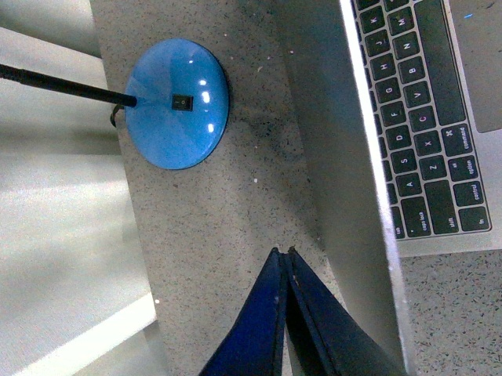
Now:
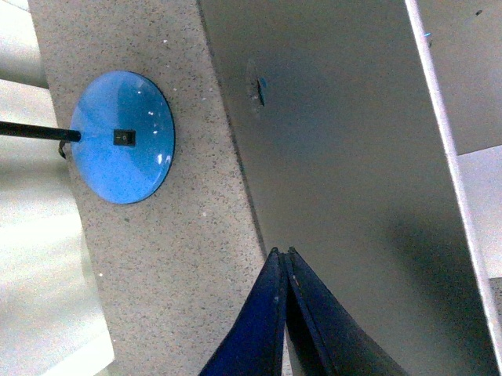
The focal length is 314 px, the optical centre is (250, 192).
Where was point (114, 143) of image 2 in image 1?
[172, 108]
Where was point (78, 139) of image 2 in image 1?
[134, 104]
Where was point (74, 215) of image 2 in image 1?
[121, 182]
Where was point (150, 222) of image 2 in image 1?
[199, 187]
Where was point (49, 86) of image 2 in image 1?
[101, 55]
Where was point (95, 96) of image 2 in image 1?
[151, 63]
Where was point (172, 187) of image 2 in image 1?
[224, 154]
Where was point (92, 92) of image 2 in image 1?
[148, 59]
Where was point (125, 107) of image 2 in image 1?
[182, 74]
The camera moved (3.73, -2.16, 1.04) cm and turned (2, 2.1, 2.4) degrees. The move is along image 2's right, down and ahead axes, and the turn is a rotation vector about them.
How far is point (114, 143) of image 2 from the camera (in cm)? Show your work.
In image 1: (172, 108)
Lens distortion: small
Corrected for the turn = (172, 108) rotated by (-2, -2.1, -2.4) degrees = (157, 122)
Parallax in x = 157 - 114 = 43 px
Pixels from centre = 157 - 250 = -93 px
Depth = (focal length × move right - pixels from centre × move ahead) / parallax = (314 × 3.73 - (-93) × 1.04) / 43 = (1171.22 - (-96.72)) / 43 = 1267.94 / 43 = 29.5 cm
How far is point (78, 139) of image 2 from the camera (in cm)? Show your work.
In image 1: (134, 104)
Lens distortion: small
Corrected for the turn = (134, 104) rotated by (-2, -2.1, -2.4) degrees = (118, 120)
Parallax in x = 118 - 78 = 40 px
Pixels from centre = 118 - 250 = -132 px
Depth = (focal length × move right - pixels from centre × move ahead) / parallax = (314 × 3.73 - (-132) × 1.04) / 40 = (1171.22 - (-137.28)) / 40 = 1308.5 / 40 = 32.7 cm
